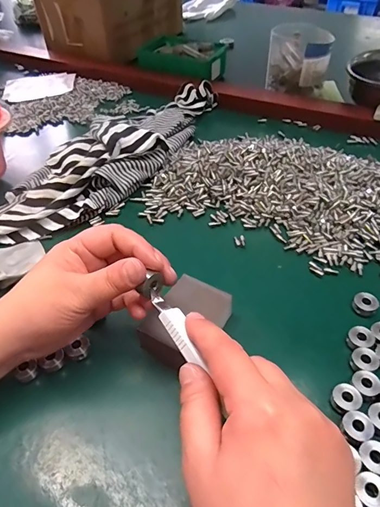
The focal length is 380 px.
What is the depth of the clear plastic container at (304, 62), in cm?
64.1
